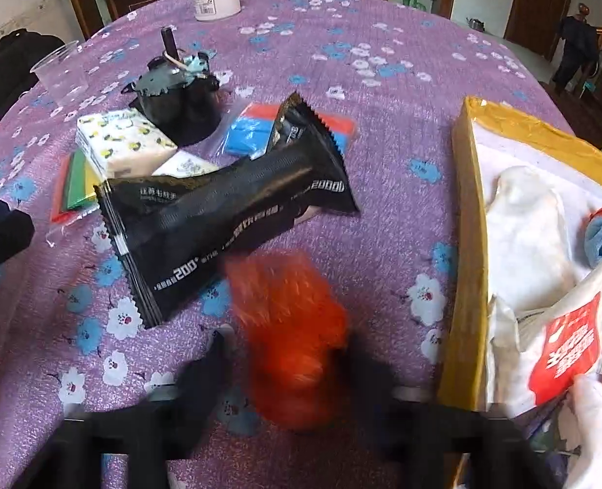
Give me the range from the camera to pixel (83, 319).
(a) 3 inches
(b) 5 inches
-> (b)
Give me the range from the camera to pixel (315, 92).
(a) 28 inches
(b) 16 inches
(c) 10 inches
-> (c)
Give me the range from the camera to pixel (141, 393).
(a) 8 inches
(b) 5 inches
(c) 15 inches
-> (b)
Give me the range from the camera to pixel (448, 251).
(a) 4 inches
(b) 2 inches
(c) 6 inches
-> (c)
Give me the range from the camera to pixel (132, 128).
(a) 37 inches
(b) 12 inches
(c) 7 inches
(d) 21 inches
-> (c)
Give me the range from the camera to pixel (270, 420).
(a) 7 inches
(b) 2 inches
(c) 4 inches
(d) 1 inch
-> (c)
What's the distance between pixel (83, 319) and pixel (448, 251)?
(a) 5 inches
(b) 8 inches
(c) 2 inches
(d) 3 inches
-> (b)
